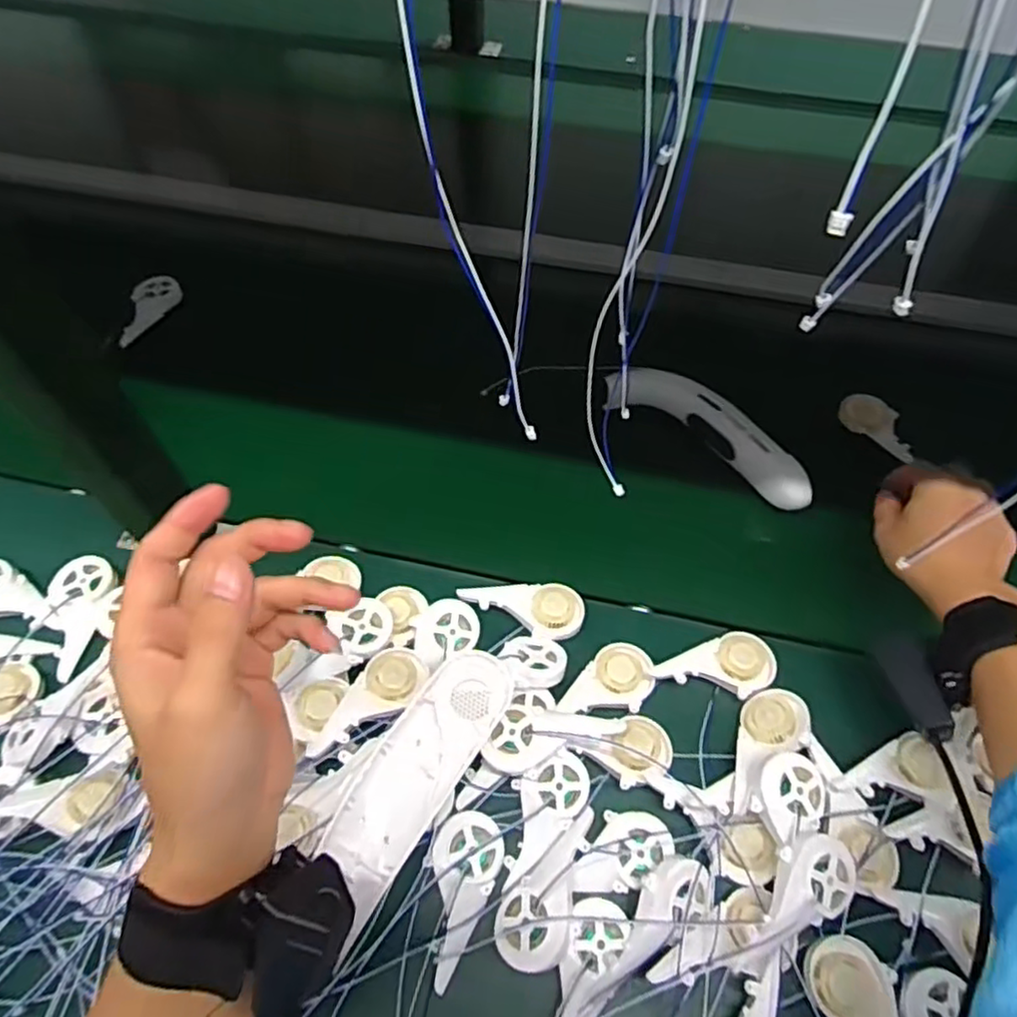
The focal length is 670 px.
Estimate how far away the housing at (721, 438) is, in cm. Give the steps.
Opposite edges: (610, 374), (812, 495)
True size ≈ 21.1 cm
Size in the image = sqrt((812 - 610)^2 + (495 - 374)^2) = 235 px
Distance from the camera = focal length * true size / size in the image = 670 * 21.1 / 235 = 60.2 cm
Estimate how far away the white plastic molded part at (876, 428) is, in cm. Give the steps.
Opposite edges: (837, 411), (914, 458)
True size ≈ 8.4 cm
Size in the image = sqrt((914 - 837)^2 + (458 - 411)^2) = 90 px
Distance from the camera = focal length * true size / size in the image = 670 * 8.4 / 90 = 62.5 cm
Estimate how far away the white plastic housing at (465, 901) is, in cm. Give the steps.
Opposite edges: (443, 823), (443, 994)
True size ≈ 10.4 cm
Size in the image = 994 - 823 = 171 px
Distance from the camera = focal length * true size / size in the image = 670 * 10.4 / 171 = 40.7 cm
